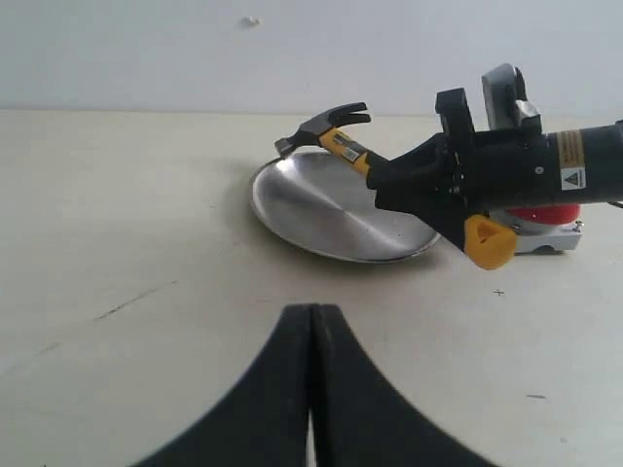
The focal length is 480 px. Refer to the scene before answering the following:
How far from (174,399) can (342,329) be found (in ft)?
0.771

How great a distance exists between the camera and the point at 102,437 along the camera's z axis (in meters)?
0.273

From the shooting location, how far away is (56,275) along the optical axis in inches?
14.68

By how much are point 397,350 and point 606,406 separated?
14.7 centimetres

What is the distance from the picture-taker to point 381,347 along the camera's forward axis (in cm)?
35.4

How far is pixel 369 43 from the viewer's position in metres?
0.679

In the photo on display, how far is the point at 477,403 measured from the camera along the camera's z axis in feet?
1.065

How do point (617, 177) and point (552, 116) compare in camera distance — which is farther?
point (552, 116)

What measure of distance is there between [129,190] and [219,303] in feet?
0.605

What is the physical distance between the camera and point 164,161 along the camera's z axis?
54.2 centimetres

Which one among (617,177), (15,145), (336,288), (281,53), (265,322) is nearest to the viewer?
(617,177)

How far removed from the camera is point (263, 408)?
7.3 cm

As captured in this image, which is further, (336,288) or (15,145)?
(15,145)

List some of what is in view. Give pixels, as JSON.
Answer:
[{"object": "red button", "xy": [547, 213]}]

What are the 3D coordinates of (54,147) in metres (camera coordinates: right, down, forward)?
(-0.283, -0.071, 0.535)

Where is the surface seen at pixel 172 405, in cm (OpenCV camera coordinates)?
(-8.4, 11.8, 29.5)

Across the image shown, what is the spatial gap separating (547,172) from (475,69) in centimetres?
49.1

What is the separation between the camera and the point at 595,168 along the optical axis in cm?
30.3
